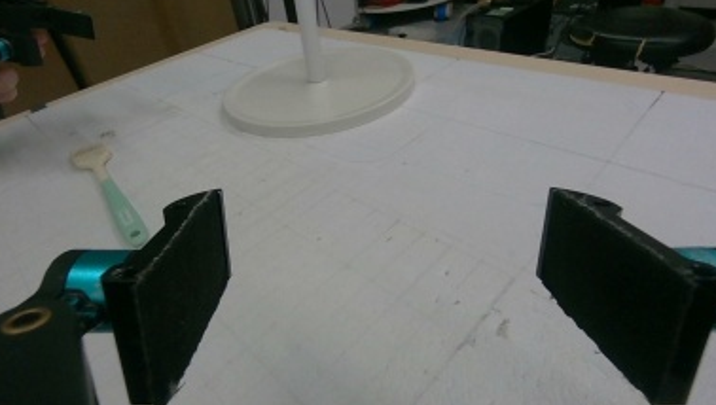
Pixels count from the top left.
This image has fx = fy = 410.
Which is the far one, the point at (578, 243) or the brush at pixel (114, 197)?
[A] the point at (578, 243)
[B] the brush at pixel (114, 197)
B
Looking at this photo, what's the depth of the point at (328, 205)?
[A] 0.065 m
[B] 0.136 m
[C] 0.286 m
C
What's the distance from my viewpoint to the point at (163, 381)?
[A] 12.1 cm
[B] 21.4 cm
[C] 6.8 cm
C
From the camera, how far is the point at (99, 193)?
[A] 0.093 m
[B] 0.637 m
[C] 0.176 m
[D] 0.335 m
D
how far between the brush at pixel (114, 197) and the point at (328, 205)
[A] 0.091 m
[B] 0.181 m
B
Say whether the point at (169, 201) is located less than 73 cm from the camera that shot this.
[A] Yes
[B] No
A
